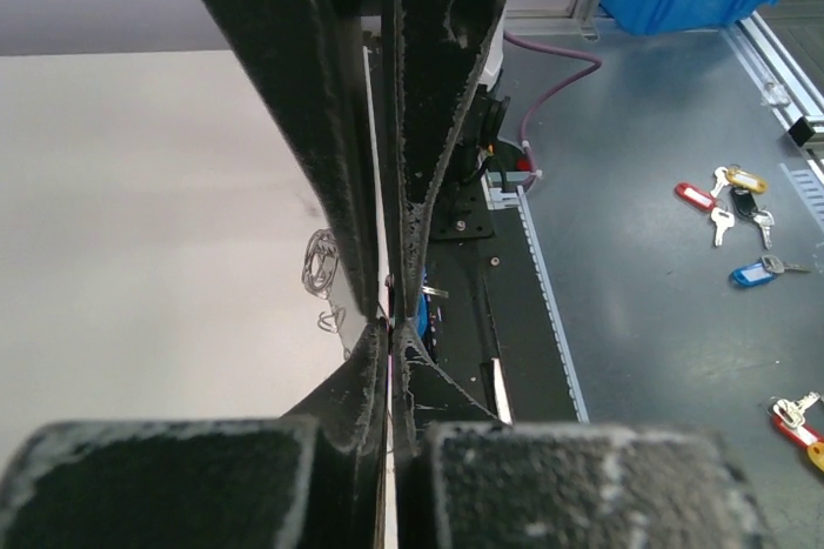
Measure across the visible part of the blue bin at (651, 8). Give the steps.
True size ≈ 22.6 cm
Edge pixels: (605, 9), (755, 9)
Size in the image = 755 - 605 = 150 px
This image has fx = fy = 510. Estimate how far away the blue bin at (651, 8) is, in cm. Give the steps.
Distance from the camera = focal length × true size / size in the image = 510 × 22.6 / 150 = 76.8 cm
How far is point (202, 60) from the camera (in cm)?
69.2
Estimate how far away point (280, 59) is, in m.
0.082
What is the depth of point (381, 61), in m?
0.092
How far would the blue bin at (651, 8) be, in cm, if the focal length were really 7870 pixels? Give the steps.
Distance from the camera = focal length × true size / size in the image = 7870 × 22.6 / 150 = 1185.7 cm
